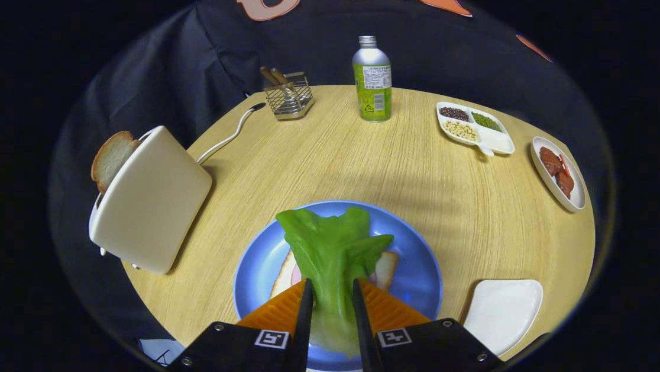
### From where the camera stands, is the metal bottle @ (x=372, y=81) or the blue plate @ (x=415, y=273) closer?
The blue plate

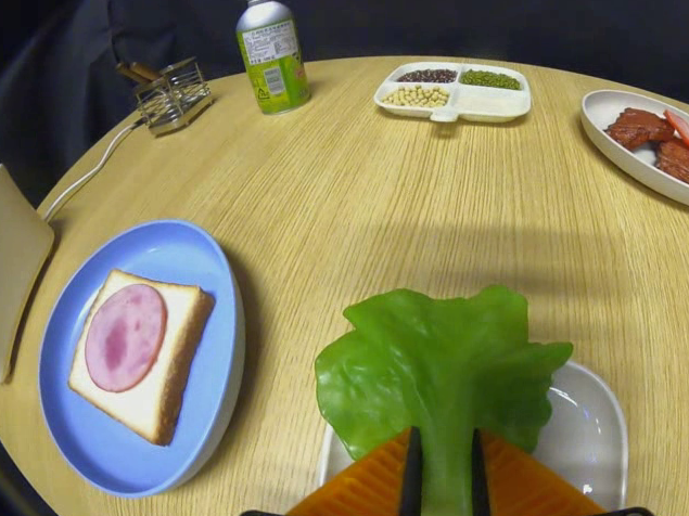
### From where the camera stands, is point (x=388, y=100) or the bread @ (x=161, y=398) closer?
The bread @ (x=161, y=398)

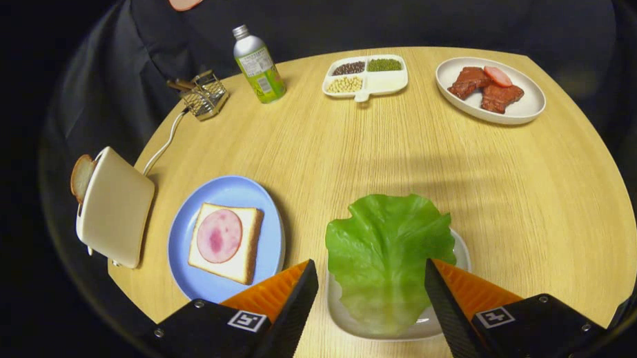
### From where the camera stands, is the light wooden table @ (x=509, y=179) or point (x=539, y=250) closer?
Point (x=539, y=250)

